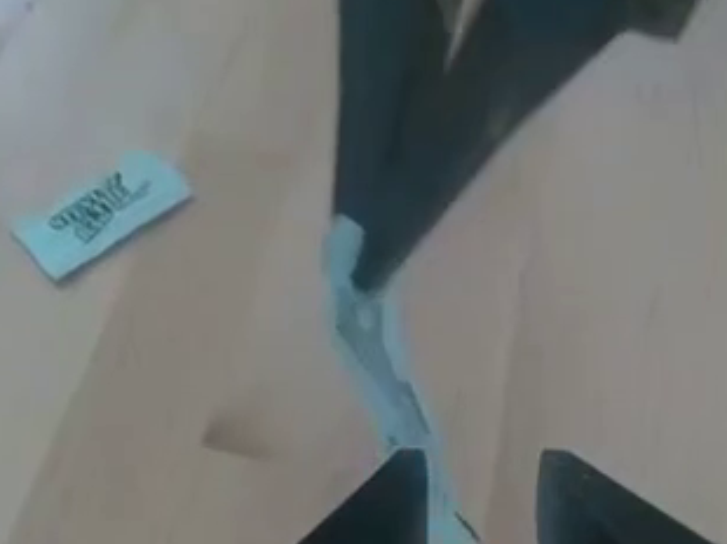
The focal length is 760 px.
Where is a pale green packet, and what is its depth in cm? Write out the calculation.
Position in the image: (132, 195)
Edge pixels: (32, 255), (175, 169)
Size in the image = √((175 − 32)² + (255 − 169)²) = 167 px
Actual size ≈ 6.1 cm
Distance from the camera = focal length × actual size ÷ size in the image = 760 × 6.1 ÷ 167 = 27.8 cm
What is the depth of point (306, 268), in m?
0.278
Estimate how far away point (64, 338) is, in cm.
25.7
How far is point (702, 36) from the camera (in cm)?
35.4
